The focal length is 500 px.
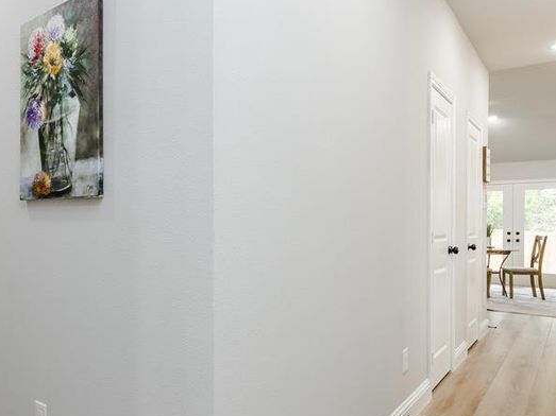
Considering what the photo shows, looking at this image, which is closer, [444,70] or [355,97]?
[355,97]

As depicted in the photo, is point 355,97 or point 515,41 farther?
point 515,41

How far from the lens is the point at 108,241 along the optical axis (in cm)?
146

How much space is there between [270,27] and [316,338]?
1.03 meters

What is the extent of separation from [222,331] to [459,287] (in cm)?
306

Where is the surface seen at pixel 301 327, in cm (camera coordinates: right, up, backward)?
(7, -40, -165)

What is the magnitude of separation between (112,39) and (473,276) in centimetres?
387

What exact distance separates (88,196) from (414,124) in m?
1.87

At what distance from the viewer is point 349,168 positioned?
79.3 inches

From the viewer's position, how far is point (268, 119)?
4.88ft

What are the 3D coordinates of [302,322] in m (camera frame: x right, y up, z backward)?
(0.08, -0.38, -1.65)

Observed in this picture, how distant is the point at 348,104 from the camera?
6.62ft

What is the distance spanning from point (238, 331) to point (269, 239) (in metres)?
0.30

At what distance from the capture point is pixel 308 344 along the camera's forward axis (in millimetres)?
1691

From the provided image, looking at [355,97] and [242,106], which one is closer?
[242,106]

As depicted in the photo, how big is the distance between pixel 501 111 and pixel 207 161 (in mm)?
6801

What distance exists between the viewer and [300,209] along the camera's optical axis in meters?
1.65

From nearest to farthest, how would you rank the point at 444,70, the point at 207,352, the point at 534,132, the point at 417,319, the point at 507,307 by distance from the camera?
the point at 207,352
the point at 417,319
the point at 444,70
the point at 507,307
the point at 534,132

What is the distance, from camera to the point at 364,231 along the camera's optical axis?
84.6 inches

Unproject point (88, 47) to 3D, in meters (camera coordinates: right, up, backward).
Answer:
(-0.59, 0.50, -1.51)

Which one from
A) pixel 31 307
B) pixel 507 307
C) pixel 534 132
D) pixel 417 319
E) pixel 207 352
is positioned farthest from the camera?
pixel 534 132

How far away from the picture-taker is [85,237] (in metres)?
1.53

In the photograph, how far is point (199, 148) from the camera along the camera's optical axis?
1.27 metres
